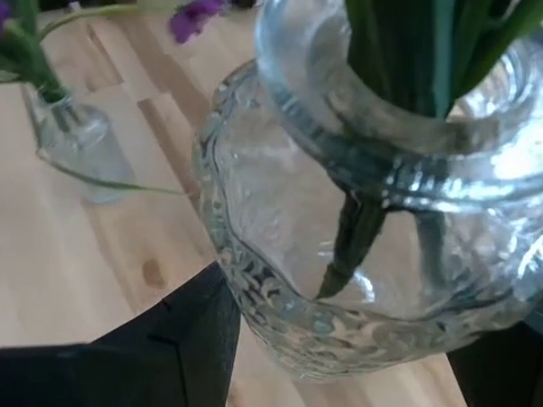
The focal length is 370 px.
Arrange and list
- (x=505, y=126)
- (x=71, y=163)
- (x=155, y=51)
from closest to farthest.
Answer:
(x=505, y=126) → (x=71, y=163) → (x=155, y=51)

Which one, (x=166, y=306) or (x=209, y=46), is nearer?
(x=166, y=306)

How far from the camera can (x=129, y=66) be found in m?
0.512

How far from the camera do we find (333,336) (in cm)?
6.6

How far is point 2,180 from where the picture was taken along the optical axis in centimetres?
41.6

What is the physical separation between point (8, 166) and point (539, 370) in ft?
1.634

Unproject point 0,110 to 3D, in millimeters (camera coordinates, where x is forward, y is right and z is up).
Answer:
(462, -319, 110)

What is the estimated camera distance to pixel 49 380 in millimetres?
37

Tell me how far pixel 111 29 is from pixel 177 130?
21.3cm

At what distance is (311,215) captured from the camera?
0.062 meters

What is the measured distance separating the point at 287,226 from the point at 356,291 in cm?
1.6

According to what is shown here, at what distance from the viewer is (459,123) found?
0.055 metres

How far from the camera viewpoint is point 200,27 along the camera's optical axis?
190 millimetres

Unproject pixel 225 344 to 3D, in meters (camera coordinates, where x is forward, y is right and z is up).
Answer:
(0.087, -0.010, -0.033)

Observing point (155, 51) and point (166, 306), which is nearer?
point (166, 306)

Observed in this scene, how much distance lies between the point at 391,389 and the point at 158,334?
32.9cm

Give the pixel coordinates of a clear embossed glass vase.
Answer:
[391, 236]

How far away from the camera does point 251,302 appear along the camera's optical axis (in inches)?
2.98
